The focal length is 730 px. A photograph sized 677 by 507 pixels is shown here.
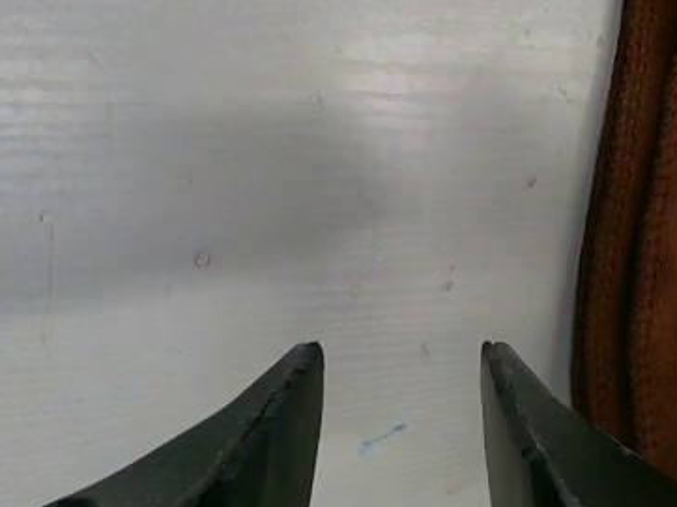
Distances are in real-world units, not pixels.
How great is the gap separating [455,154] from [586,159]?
0.038 meters

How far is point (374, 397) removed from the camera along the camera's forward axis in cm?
21.3

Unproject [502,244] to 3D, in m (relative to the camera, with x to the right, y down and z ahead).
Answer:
(0.045, -0.003, 0.197)

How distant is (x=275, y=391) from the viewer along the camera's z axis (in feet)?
0.378

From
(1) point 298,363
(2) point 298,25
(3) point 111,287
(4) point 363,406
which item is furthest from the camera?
(4) point 363,406

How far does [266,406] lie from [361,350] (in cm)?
9.8

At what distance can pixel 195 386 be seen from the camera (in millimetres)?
199

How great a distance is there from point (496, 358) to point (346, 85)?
75 millimetres

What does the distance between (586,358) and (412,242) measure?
6.6cm

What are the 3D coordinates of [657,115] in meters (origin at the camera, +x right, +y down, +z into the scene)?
(0.079, -0.034, 0.171)

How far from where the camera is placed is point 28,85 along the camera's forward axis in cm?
15.8

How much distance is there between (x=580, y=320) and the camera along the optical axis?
20.8 cm

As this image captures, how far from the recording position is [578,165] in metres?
0.190

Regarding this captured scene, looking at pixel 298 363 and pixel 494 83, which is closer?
pixel 298 363

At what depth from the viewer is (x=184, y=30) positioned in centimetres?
15.8

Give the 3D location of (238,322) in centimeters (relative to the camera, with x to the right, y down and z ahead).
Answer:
(-2.5, 1.8, 19.3)

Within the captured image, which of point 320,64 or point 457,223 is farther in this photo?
point 457,223

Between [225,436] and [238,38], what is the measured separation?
0.307 ft

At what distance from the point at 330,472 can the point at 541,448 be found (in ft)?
0.472

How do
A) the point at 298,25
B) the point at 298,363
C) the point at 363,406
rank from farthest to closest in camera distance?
1. the point at 363,406
2. the point at 298,25
3. the point at 298,363

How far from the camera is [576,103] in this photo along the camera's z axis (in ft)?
0.594

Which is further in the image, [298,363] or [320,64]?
[320,64]

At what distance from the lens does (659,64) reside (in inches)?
6.59
